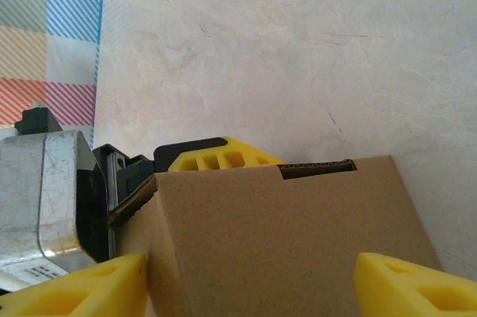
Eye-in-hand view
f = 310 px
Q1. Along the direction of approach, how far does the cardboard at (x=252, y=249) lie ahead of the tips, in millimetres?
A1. approx. 11 millimetres

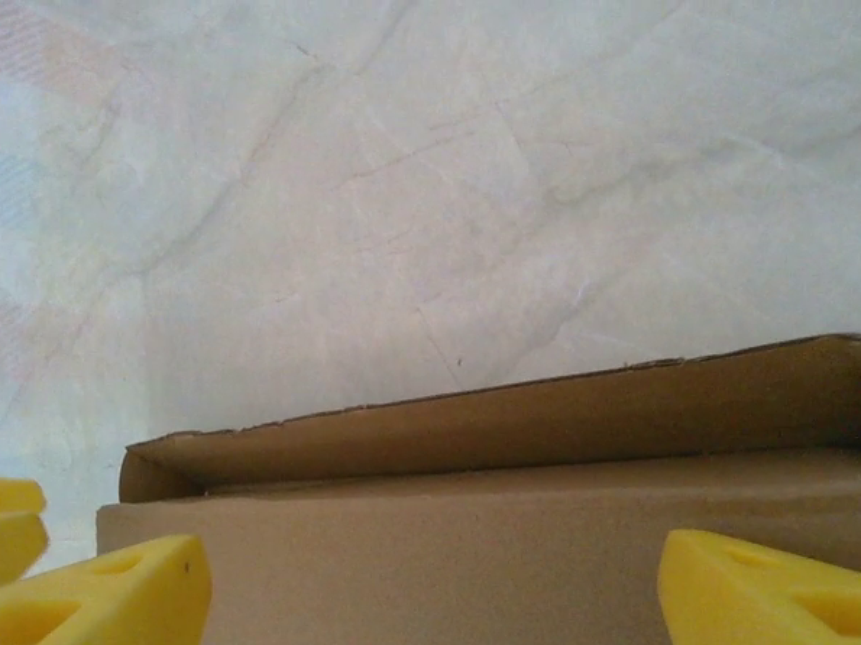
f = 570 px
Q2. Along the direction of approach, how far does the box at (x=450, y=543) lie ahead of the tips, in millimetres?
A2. approx. 31 millimetres

